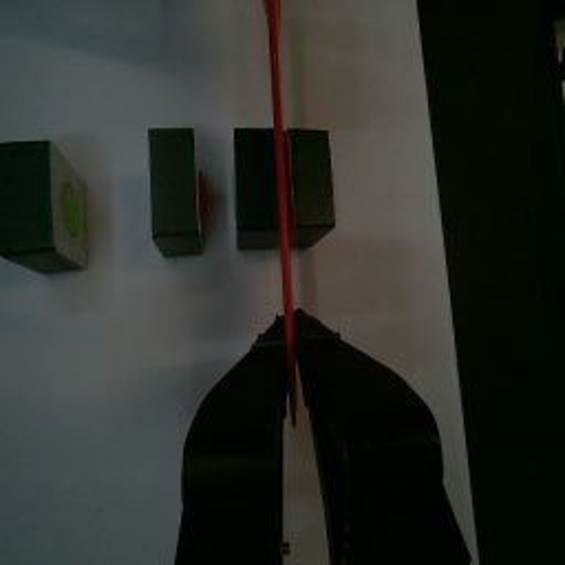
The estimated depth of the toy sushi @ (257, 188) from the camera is 13.3 cm.
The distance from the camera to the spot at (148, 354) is 15.5 cm.
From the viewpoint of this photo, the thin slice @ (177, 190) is 12.7 cm away.
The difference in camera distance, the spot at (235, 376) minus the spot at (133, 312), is -6.1 cm.
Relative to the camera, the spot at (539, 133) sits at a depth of 19.6 cm.
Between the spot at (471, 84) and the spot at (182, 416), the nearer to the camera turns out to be the spot at (182, 416).
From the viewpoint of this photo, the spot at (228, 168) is 16.8 cm away.
